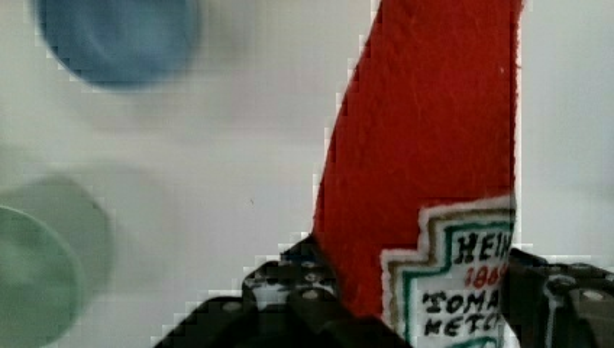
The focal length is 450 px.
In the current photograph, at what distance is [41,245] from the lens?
1.263 feet

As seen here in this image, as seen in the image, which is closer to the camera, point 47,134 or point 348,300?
point 348,300

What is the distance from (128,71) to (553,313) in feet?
1.218

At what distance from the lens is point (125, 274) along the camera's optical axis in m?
0.387

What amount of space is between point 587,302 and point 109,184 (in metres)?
0.376

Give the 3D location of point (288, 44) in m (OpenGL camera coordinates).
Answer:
(-0.022, 0.111, -0.398)

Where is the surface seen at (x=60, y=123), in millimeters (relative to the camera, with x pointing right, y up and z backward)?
(-223, 40, -395)

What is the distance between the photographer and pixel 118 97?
39.8 centimetres

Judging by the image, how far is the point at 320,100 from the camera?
39.5cm

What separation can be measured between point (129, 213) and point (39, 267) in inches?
3.42

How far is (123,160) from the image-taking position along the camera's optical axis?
0.395 meters

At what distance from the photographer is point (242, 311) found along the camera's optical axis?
0.100 meters

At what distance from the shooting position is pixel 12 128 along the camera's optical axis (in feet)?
1.290

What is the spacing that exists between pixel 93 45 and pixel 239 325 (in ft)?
1.182

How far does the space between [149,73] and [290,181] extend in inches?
6.08

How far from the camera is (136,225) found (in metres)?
0.391

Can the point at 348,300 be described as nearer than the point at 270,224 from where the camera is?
Yes

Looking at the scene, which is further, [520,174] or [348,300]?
[520,174]

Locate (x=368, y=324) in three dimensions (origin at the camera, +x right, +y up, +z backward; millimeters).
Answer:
(11, -30, -87)

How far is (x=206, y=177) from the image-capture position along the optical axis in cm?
39.2

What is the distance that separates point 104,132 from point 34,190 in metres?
0.078
